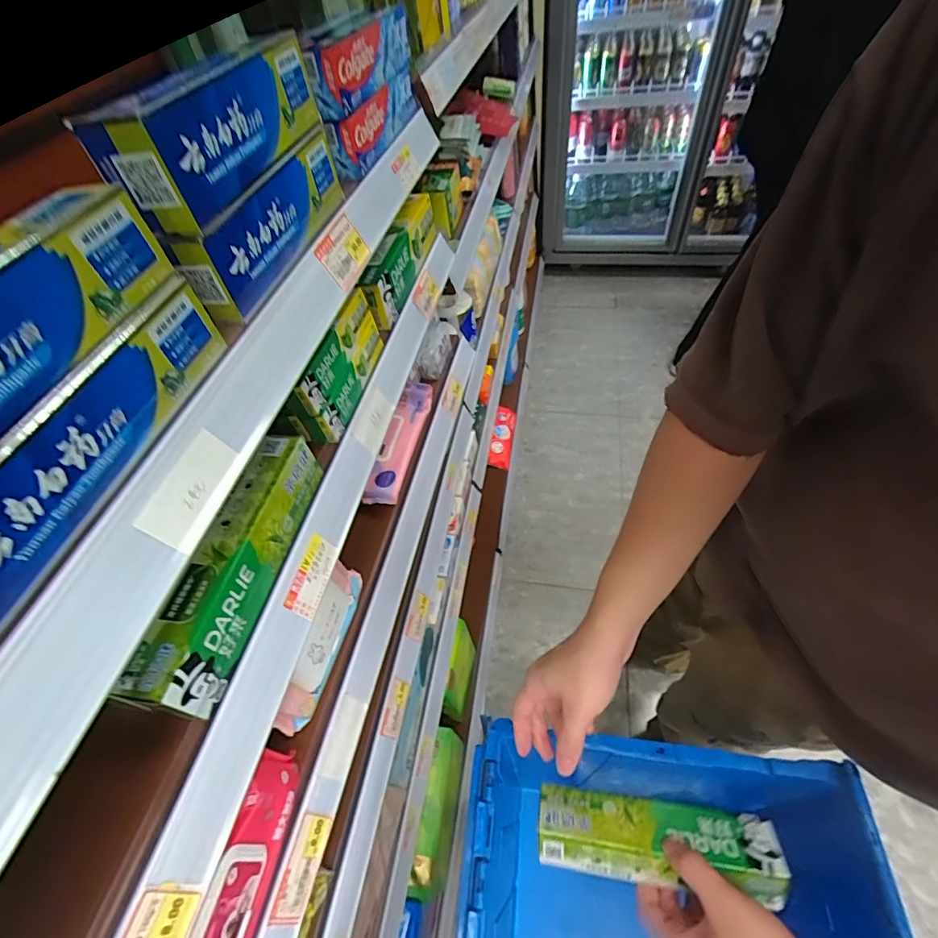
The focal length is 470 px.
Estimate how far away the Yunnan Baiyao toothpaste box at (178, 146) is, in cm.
28.9
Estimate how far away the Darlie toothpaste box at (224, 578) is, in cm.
33.3
